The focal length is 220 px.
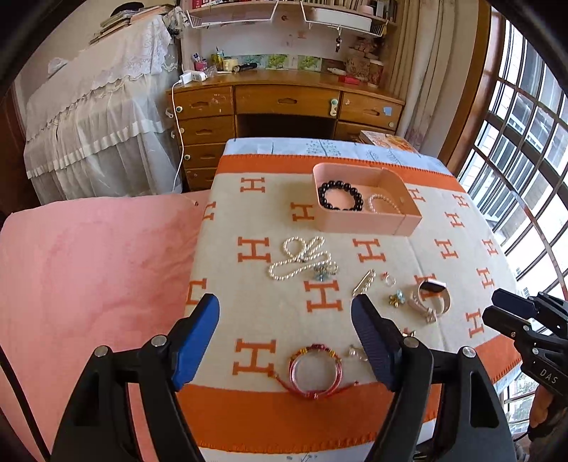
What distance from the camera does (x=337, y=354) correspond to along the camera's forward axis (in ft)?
0.735

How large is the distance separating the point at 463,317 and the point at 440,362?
0.298 metres

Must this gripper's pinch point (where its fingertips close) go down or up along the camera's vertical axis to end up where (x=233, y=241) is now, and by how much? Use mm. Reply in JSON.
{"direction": "up", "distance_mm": 35}

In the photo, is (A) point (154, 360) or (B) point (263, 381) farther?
(B) point (263, 381)

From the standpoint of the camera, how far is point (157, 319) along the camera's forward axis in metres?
0.359

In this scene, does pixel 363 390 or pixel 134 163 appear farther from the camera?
pixel 134 163

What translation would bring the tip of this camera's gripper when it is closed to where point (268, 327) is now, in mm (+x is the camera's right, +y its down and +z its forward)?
(-16, 66, 113)

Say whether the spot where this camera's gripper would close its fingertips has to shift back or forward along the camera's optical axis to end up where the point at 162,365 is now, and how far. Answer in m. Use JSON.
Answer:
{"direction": "back", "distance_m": 0.070}

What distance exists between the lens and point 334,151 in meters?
0.498

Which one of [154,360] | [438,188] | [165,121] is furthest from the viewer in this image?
[165,121]

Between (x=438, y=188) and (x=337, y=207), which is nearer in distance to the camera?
(x=337, y=207)

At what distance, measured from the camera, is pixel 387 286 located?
279 millimetres

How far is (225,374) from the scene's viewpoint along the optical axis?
206mm

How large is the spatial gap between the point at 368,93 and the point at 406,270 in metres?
0.923

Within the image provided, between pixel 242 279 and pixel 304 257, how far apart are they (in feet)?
0.298

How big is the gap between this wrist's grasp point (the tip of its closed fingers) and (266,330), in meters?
0.132

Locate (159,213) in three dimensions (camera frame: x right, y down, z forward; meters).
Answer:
(-0.337, -0.077, 0.525)

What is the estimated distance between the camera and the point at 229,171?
0.423 metres

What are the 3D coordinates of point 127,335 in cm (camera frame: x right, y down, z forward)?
(-31.5, 19.0, 32.9)

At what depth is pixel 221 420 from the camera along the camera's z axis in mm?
171

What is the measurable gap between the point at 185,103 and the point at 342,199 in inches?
36.91

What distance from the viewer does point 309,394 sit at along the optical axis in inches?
7.56

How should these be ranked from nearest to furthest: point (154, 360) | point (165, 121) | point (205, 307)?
point (154, 360) < point (205, 307) < point (165, 121)

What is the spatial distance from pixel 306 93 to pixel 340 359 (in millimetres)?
1016

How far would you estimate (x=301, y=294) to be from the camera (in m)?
0.272

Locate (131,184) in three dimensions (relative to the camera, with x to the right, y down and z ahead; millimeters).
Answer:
(-923, -349, 1068)

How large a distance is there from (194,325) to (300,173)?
1.283ft
